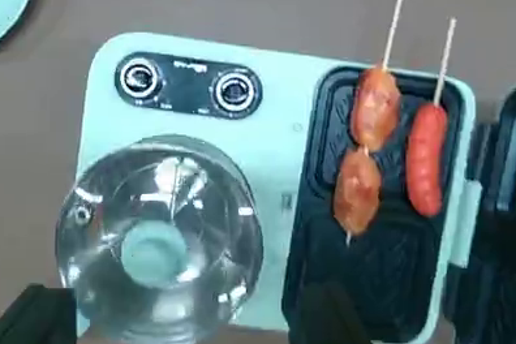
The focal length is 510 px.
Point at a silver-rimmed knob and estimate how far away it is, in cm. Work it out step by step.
Location: (138, 73)
Endpoints: (140, 57), (140, 98)
Apparent size = 98 - 57 = 41 px
Real size ≈ 3.6 cm
Distance = focal length × real size / apparent size = 510 × 3.6 / 41 = 44.8 cm
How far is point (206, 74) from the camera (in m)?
0.456
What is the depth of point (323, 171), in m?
0.465
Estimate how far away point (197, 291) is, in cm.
38.3
